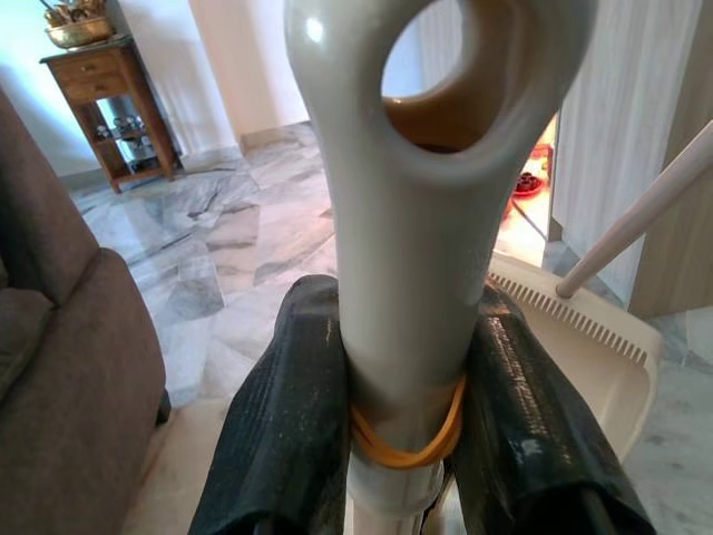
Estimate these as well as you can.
Find the depth of point <17, 129>. Report lengths in cm. Answer: About 80.7 cm.
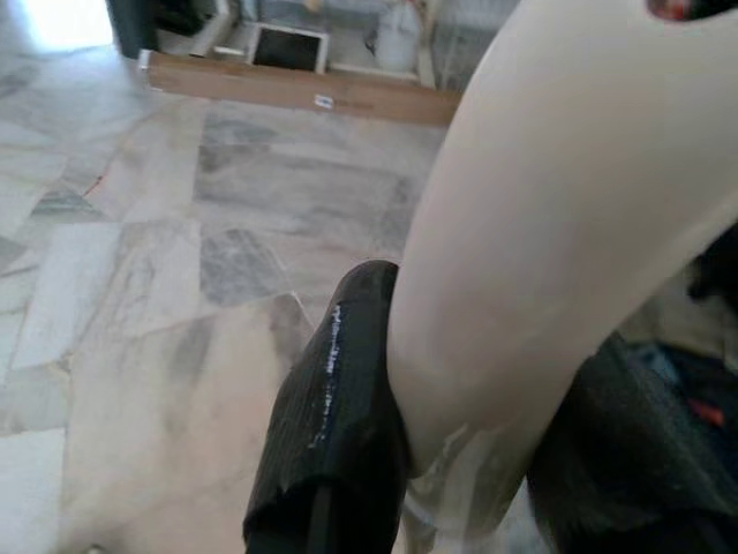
Find the depth of point <118, 209>. Report lengths in cm. Answer: About 106.3 cm.
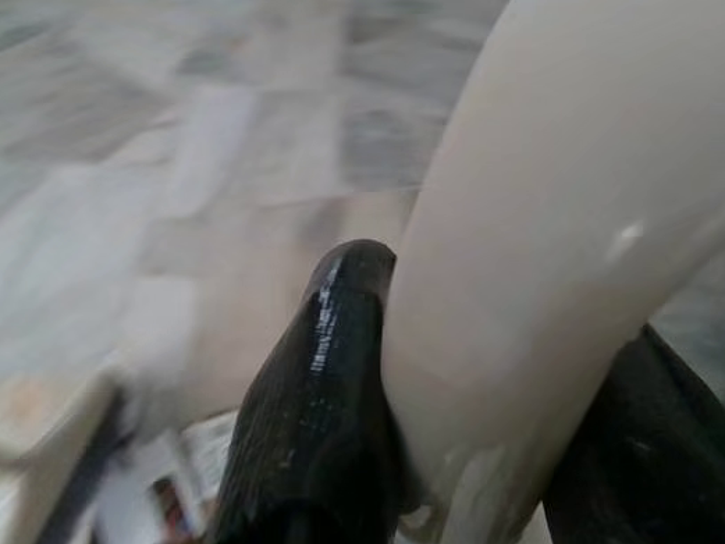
Find the depth of point <66, 308>. Report lengths in cm. Answer: About 85.5 cm.
